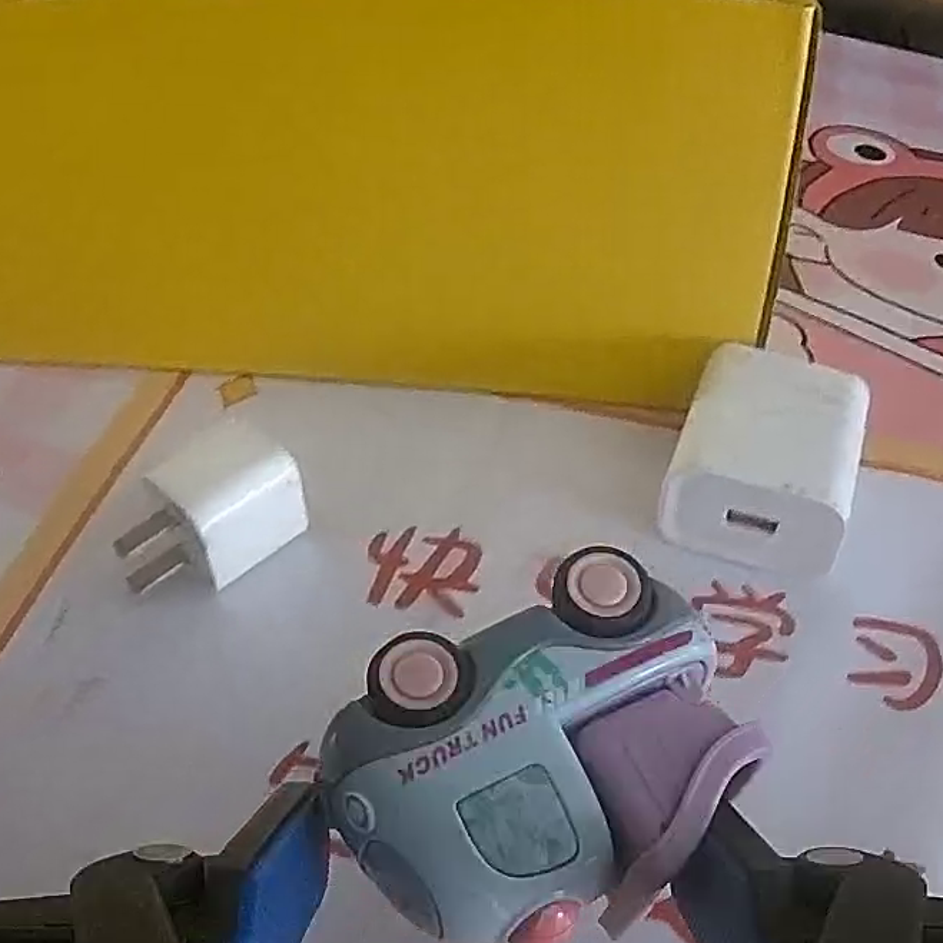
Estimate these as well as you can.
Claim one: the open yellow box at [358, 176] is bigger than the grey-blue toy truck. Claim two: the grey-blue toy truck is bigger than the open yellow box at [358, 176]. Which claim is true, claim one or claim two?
Claim one.
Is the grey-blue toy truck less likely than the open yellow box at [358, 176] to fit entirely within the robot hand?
No.
